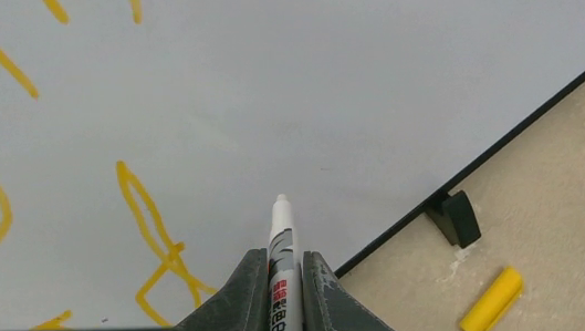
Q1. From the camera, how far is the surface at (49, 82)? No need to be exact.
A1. About 17cm.

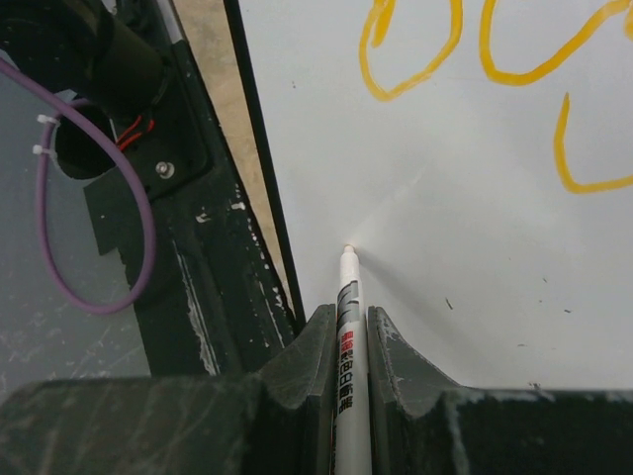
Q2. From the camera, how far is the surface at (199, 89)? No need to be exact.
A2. About 36cm.

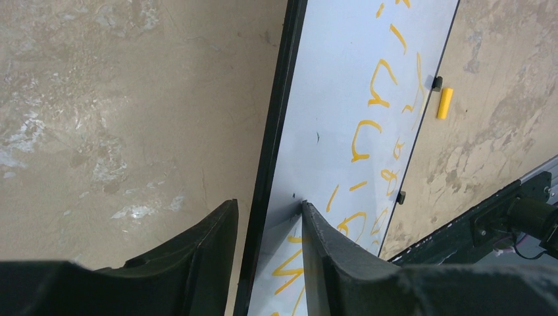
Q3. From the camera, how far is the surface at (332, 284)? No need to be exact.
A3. About 6cm.

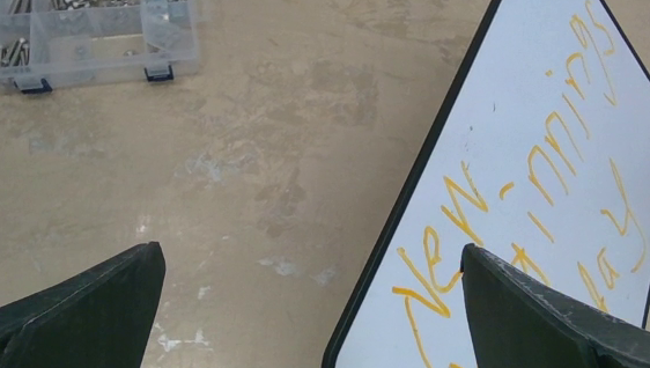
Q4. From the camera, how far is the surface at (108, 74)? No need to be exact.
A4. About 50cm.

